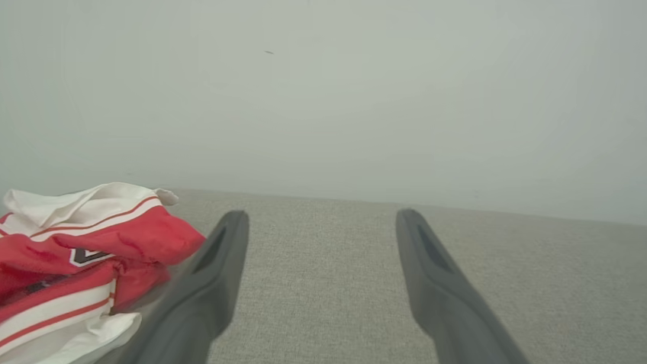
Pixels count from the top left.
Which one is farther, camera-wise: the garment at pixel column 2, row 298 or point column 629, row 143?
Point column 629, row 143
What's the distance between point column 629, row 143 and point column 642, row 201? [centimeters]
~12 centimetres
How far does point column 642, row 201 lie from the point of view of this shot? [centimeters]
~64 centimetres
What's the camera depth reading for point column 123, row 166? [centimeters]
~70 centimetres
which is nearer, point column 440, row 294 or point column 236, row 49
Point column 440, row 294
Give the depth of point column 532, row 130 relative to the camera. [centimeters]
~61 centimetres
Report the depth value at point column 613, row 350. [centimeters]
~26 centimetres
